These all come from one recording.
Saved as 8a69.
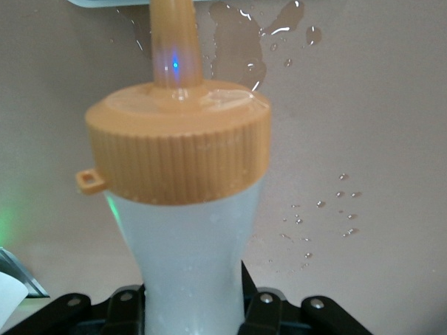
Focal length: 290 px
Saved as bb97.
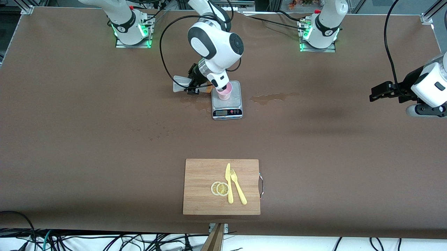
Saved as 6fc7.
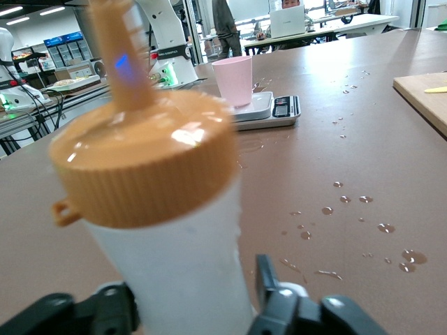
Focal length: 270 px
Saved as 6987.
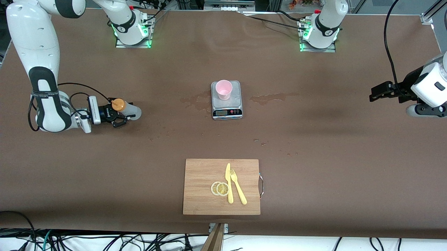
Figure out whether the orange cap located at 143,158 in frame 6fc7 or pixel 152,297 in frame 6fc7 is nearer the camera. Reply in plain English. Between pixel 152,297 in frame 6fc7 and the orange cap located at 143,158 in frame 6fc7, the one closer to the camera is the orange cap located at 143,158 in frame 6fc7.
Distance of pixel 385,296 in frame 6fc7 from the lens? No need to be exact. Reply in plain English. Along the camera's viewing axis, pixel 385,296 in frame 6fc7 is 18 centimeters out.
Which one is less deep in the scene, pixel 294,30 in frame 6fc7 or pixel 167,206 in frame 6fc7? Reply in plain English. Measured from the camera, the closer of pixel 294,30 in frame 6fc7 and pixel 167,206 in frame 6fc7 is pixel 167,206 in frame 6fc7.
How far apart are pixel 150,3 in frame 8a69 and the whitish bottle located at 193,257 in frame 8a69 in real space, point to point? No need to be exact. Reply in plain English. The distance separating pixel 150,3 in frame 8a69 and the whitish bottle located at 193,257 in frame 8a69 is roughly 18 centimeters.
